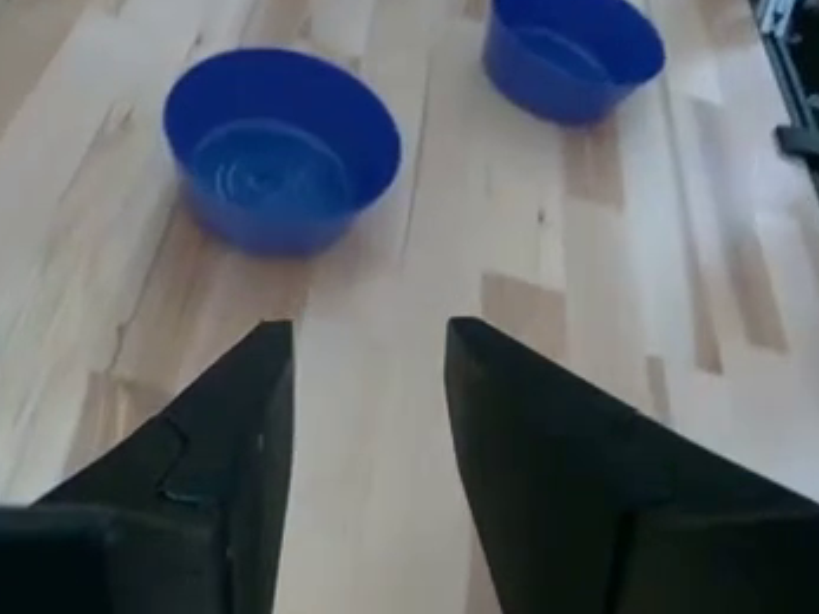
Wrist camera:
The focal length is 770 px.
Q: Need the left-right offset of the blue bowl at 284,138 wrt the fingertips. Use cm. Reply in plain English.
A: In the left-right direction, the blue bowl at 284,138 is displaced from the claw by 2.5 cm to the left.
